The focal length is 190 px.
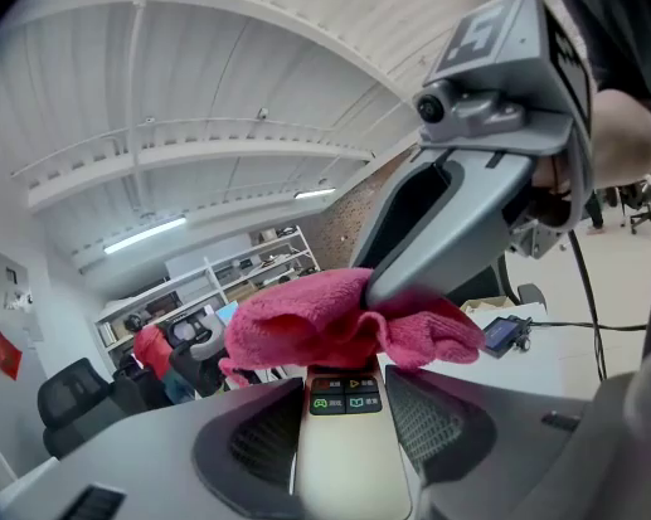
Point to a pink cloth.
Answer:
(328,324)

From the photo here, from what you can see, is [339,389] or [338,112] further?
[338,112]

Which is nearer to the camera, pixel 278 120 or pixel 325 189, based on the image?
pixel 278 120

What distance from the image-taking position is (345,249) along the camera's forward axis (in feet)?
17.104

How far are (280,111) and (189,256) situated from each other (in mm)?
3327

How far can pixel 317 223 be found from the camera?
18.148 feet

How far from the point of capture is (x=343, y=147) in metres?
3.445

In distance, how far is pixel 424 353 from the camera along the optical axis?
68mm

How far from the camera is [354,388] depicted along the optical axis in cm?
9.3

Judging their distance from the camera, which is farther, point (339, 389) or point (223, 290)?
point (223, 290)

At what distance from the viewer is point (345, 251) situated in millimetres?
5225

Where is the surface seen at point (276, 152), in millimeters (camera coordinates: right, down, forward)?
(-684, -1469, 2422)

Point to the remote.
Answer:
(346, 461)

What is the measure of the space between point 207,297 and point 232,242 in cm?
198.6

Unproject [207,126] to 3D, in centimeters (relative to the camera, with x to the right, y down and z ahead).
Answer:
(-123.9, -139.5, 161.2)

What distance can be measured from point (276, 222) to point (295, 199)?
2.524ft

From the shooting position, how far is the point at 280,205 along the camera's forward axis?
4.372 metres

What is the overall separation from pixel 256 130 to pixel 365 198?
3.121 metres

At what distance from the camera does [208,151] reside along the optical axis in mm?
1737
